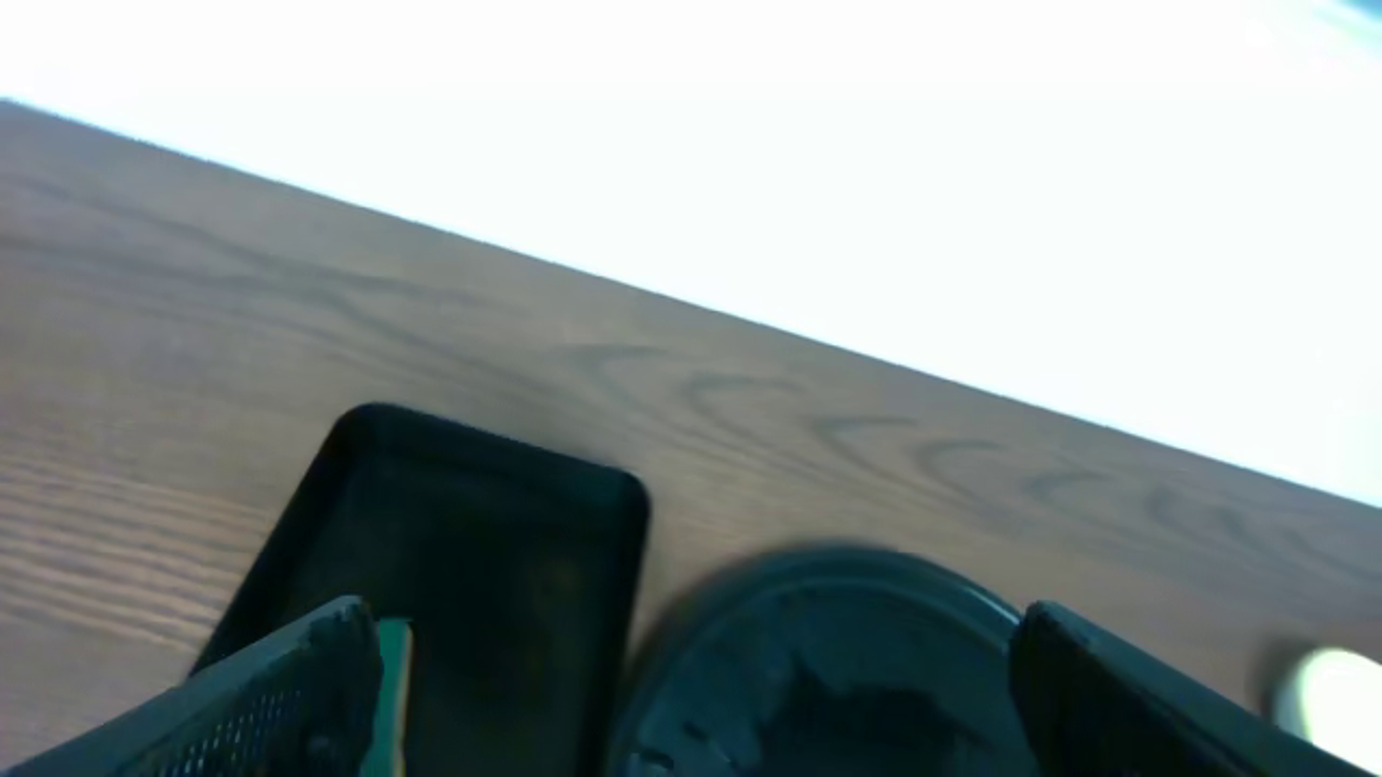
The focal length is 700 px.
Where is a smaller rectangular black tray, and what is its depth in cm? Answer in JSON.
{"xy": [448, 521], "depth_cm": 41.9}
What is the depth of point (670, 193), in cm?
53.7
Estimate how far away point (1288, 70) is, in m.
0.440
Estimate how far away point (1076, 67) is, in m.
0.447
